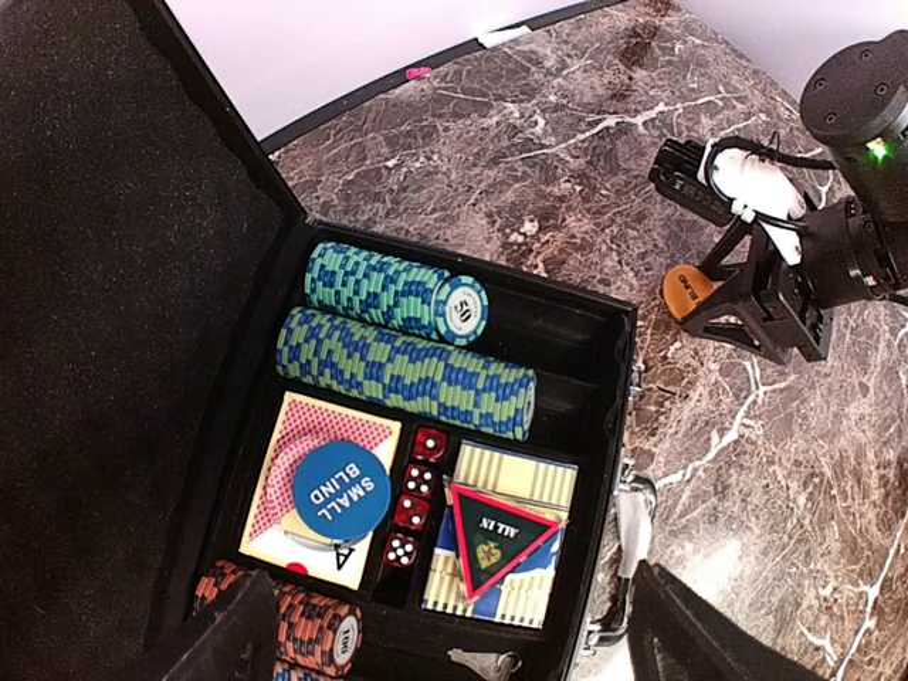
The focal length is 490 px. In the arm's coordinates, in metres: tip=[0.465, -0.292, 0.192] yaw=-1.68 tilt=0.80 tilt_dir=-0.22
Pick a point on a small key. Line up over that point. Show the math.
Small key: pixel (493, 663)
Going straight down, the gripper lands at: (420, 556)
Error right in the picture ≈ 0.039 m
Error up in the picture ≈ -0.065 m
Picture right, in the arm's axes = (cos(yaw), sin(yaw)) = (cos(-1.68), sin(-1.68)) = (-0.109, -0.994)
Picture up, in the arm's axes = (-sin(yaw), cos(yaw)) = (0.994, -0.109)
Move = error right × picture right + error up × picture up = 0.039 × (-0.109, -0.994) + (-0.065) × (0.994, -0.109) = (-0.069, -0.032) m
Target = tip + move = (0.465, -0.292) + (-0.069, -0.032) = (0.396, -0.324) m
Length of the move = √((-0.069)² + (-0.032)²) = 0.076 m
Lined up to begin with (within 0.02 m)? 0.076 ≥ 0.02, so no
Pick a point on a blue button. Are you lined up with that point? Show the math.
Blue button: pixel (342, 485)
Going straight down, the gripper lands at: (420, 556)
Error right in the picture ≈ -0.038 m
Error up in the picture ≈ 0.035 m
Picture right, in the arm's axes = (cos(yaw), sin(yaw)) = (cos(-1.68), sin(-1.68)) = (-0.109, -0.994)
Picture up, in the arm's axes = (-sin(yaw), cos(yaw)) = (0.994, -0.109)
Move = error right × picture right + error up × picture up = -0.038 × (-0.109, -0.994) + 0.035 × (0.994, -0.109) = (0.039, 0.034) m
Target = tip + move = (0.465, -0.292) + (0.039, 0.034) = (0.504, -0.258) m
Length of the move = √(0.039² + 0.034²) = 0.052 m
Lined up (within 0.02 m)? 0.052 ≥ 0.02, so no
